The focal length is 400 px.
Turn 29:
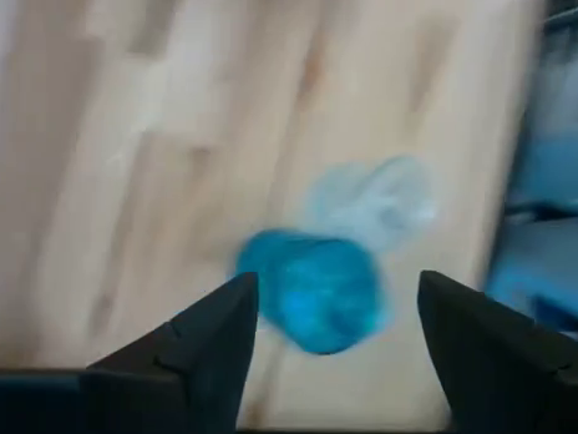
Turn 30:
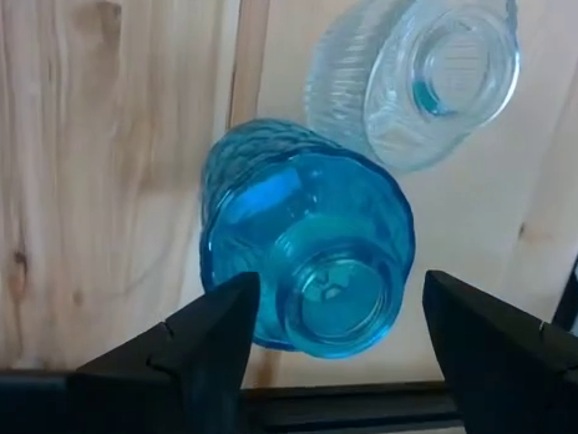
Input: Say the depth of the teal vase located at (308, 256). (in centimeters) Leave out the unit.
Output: 10.2
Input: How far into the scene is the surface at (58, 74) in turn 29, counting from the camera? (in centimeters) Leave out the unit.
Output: 23.1
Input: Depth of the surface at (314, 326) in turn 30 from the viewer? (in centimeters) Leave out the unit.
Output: 10.6
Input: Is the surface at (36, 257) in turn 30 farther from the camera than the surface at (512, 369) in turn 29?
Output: Yes.
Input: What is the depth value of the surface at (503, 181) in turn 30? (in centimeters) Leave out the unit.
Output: 21.4
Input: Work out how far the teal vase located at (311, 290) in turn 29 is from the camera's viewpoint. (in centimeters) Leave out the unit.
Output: 20.5
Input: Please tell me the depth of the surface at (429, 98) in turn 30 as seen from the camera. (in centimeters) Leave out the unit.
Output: 11.2
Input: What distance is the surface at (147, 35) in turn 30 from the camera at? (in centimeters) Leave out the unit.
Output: 15.9
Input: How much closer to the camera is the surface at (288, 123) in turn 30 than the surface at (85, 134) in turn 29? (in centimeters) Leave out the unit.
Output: 6.2
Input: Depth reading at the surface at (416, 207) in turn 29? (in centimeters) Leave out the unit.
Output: 34.3
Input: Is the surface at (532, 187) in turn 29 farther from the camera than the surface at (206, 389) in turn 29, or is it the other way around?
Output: surface at (532, 187) in turn 29
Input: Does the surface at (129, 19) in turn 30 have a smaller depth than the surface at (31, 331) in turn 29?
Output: Yes.
